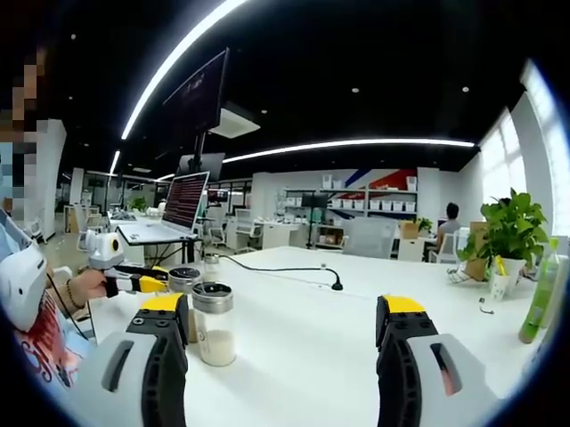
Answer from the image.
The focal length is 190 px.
**For this image, is point (298, 177) less than 3 m away from the camera?**
No

**Find the real distance, not the image one, between point (298, 177) and point (251, 149).**
~1.76 m

**At what distance from the camera does point (276, 237) appear?**
~3.79 m

**As seen in the photo, which lies farther from the camera: point (218, 79) or point (327, 303)?**
Point (218, 79)

**Between point (245, 124) and point (251, 149), which is further from where the shot was taken?**
Point (251, 149)

**At what distance from the camera does point (404, 290) appear?**
~0.49 m

**If you stretched a string from point (276, 237) straight to point (245, 124), how long would it be?**
~2.30 m

**Measure point (218, 79) to point (327, 303), straight line.**
~0.79 m

